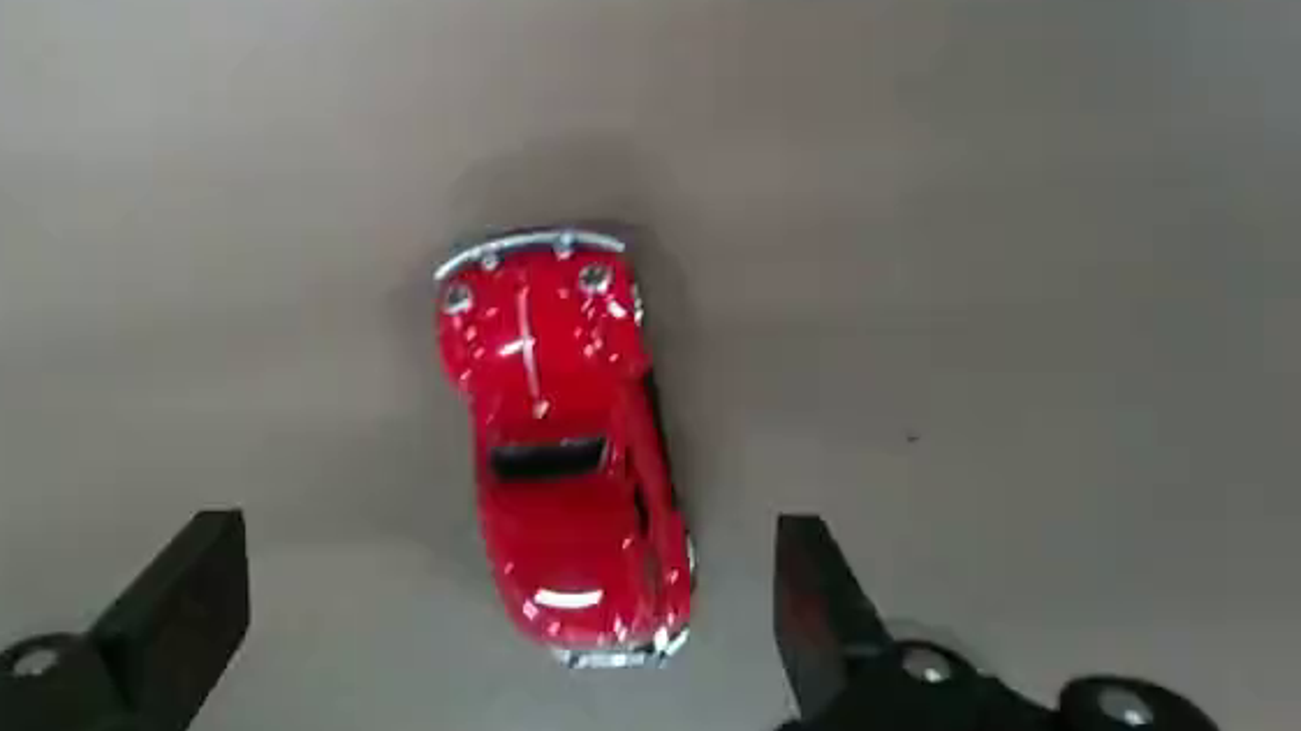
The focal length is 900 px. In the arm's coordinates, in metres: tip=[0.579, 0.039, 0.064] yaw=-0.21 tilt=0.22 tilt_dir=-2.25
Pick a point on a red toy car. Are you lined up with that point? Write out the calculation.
Red toy car: at (538, 306)
Going straight down, the gripper lands at: (546, 416)
Offset right in the image ≈ -0.003 m
Offset up in the image ≈ 0.022 m
Image right, in the arm's axes = (cos(yaw), sin(yaw)) = (cos(-0.21), sin(-0.21)) = (0.978, -0.208)
Image up, in the arm's axes = (-sin(yaw), cos(yaw)) = (0.208, 0.978)
Move = offset right × image right + offset up × image up = -0.003 × (0.978, -0.208) + 0.022 × (0.208, 0.978) = (0.002, 0.022) m
Goal = tip + move = (0.579, 0.039) + (0.002, 0.022) = (0.581, 0.061) m
Length of the move = √(0.002² + 0.022²) = 0.022 m
Lined up (within 0.02 m)? 0.022 ≥ 0.02, so no
